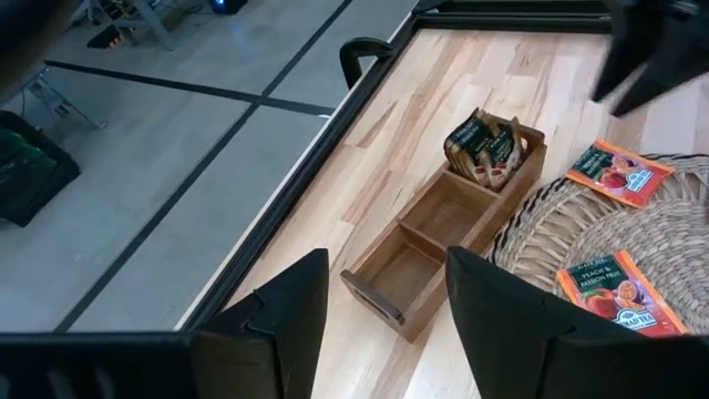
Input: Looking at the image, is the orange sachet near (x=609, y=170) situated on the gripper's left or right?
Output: Right
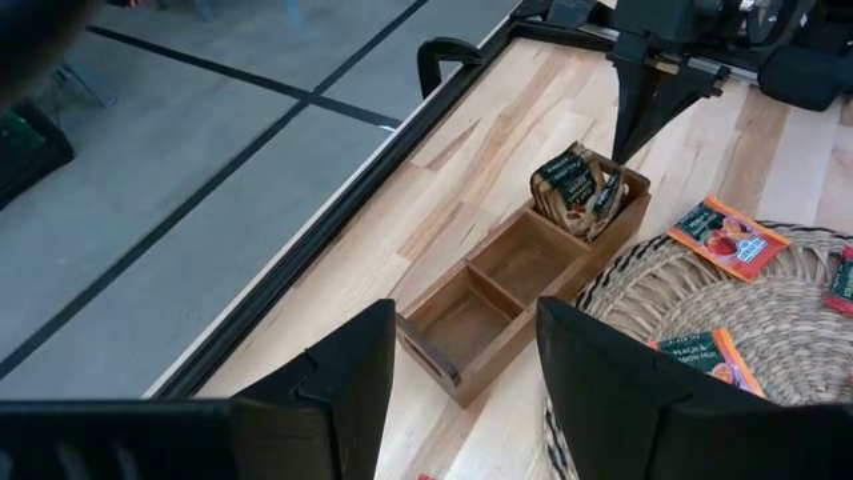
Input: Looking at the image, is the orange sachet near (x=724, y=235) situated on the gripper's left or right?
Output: Right
